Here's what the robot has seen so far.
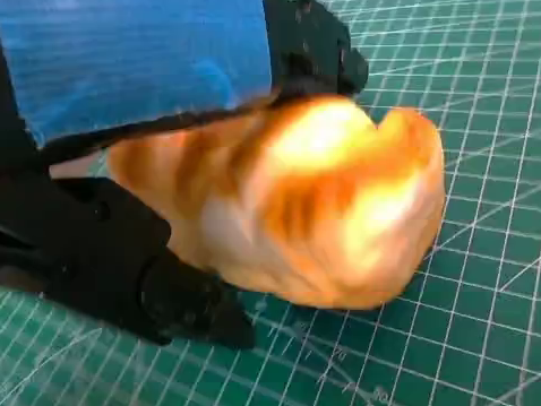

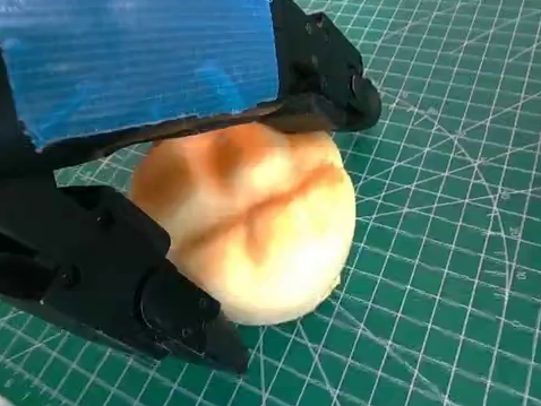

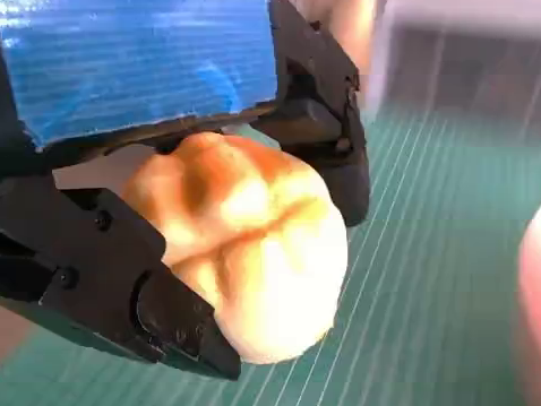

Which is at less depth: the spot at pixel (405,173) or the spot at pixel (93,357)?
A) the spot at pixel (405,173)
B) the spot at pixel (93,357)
B) the spot at pixel (93,357)

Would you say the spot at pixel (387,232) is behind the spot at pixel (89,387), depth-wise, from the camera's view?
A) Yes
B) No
A) Yes

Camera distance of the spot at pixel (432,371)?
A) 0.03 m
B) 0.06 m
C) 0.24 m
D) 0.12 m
C) 0.24 m

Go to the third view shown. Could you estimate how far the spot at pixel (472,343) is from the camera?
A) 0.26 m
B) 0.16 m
A) 0.26 m

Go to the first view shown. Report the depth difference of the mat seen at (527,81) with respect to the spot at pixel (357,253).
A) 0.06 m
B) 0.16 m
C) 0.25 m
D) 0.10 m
A) 0.06 m

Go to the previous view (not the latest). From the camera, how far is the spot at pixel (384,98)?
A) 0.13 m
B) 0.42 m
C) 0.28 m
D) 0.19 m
D) 0.19 m

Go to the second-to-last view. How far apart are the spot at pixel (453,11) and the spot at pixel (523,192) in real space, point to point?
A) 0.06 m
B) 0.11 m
B) 0.11 m

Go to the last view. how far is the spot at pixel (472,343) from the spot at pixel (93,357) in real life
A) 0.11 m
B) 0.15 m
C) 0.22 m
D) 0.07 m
C) 0.22 m

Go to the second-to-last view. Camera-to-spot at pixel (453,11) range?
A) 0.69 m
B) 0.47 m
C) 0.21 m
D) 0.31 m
C) 0.21 m

